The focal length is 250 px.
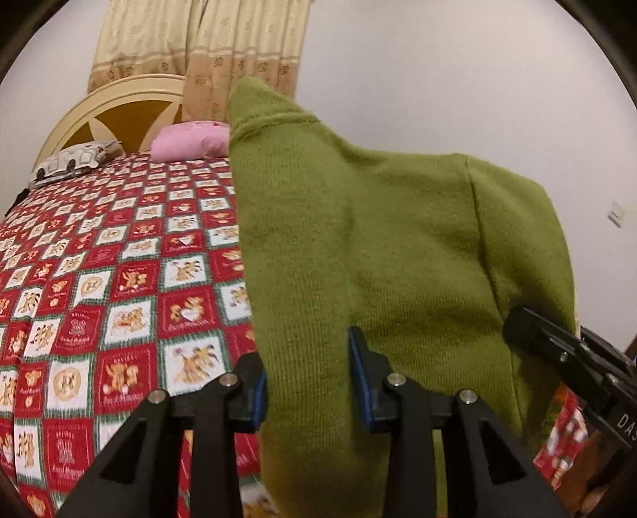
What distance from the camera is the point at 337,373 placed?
0.262ft

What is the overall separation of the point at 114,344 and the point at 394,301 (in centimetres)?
31.8

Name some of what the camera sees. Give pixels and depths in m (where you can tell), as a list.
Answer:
- patterned cushion (76, 159)
- cream headboard (120, 96)
- green knit sweater (398, 247): 0.117 m
- pink pillow (191, 144): 0.910 m

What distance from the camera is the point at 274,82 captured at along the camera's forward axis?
1.246 m

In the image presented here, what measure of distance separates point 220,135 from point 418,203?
1160mm

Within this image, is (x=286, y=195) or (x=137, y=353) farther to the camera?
(x=137, y=353)

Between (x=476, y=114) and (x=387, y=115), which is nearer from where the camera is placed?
(x=476, y=114)

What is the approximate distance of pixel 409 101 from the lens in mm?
1143

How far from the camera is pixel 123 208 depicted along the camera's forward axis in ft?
1.644

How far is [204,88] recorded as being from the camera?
3.494 ft

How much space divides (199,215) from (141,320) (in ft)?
1.095

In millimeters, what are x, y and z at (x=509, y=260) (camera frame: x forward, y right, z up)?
(107, 116, 6)

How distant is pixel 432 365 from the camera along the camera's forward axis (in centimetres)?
9.8

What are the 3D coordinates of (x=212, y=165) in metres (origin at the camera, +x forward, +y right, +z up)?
(0.911, -0.424, 0.455)

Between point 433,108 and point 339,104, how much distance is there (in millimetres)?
839

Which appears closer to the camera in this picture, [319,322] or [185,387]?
[319,322]

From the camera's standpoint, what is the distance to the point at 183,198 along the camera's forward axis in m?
0.591

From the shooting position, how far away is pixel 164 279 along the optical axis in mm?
339
